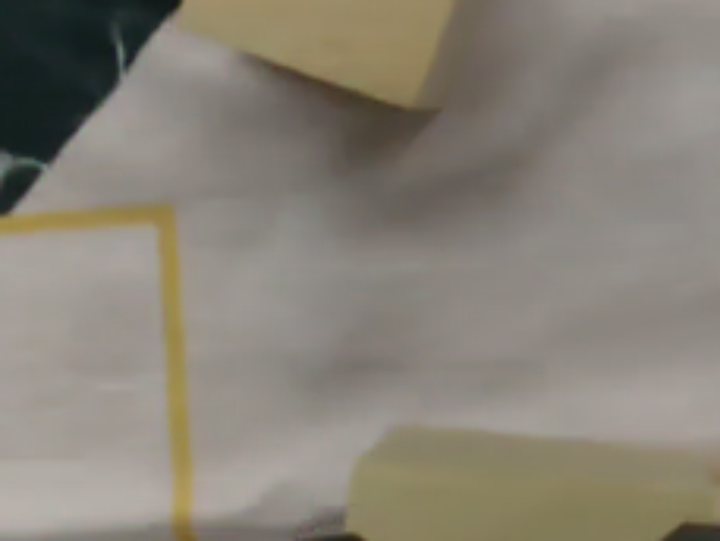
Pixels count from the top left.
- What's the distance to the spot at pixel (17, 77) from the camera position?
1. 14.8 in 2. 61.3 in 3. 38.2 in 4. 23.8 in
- 1
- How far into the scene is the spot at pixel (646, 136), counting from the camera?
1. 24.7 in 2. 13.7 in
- 2
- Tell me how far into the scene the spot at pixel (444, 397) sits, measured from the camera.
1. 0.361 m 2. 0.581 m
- 1
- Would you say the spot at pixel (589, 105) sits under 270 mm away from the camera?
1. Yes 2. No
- 2
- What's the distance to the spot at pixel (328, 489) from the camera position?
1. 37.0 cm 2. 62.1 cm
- 1
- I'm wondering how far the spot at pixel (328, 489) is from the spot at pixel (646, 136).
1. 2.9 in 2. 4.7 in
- 2
